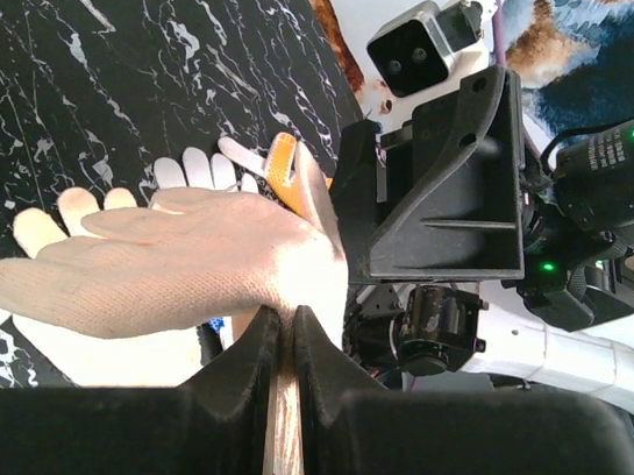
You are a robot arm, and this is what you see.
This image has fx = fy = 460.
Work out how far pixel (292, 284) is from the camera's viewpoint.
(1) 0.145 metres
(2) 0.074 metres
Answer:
1
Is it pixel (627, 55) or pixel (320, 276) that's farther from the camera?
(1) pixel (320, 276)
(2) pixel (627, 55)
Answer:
2
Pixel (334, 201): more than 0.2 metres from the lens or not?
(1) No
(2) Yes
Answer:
2
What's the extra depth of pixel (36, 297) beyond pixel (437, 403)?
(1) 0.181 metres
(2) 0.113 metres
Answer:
2
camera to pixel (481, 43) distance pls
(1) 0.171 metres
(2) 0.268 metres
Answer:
2
